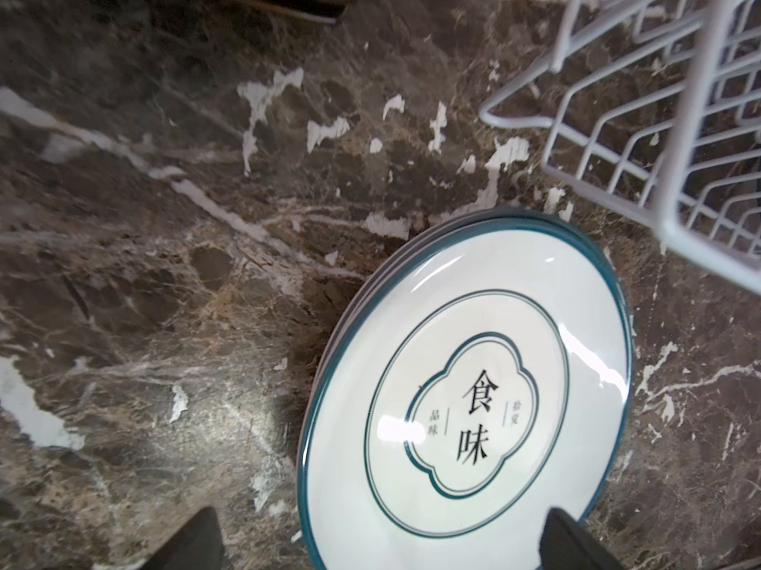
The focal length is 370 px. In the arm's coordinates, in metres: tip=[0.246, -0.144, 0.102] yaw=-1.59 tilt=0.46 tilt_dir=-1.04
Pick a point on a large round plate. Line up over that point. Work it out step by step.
Large round plate: pixel (464, 424)
Going straight down, the gripper lands at: (316, 422)
Offset right in the picture ≈ 0.086 m
Offset up in the picture ≈ -0.028 m
Picture right, in the arm's axes = (cos(yaw), sin(yaw)) = (cos(-1.59), sin(-1.59)) = (-0.019, -1.000)
Picture up, in the arm's axes = (-sin(yaw), cos(yaw)) = (1.000, -0.019)
Move = offset right × picture right + offset up × picture up = 0.086 × (-0.019, -1.000) + (-0.028) × (1.000, -0.019) = (-0.030, -0.085) m
Target = tip + move = (0.246, -0.144) + (-0.030, -0.085) = (0.216, -0.229) m
Distance to move = √((-0.030)² + (-0.085)²) = 0.090 m
Lined up before moving (within 0.02 m)? 0.090 ≥ 0.02, so no
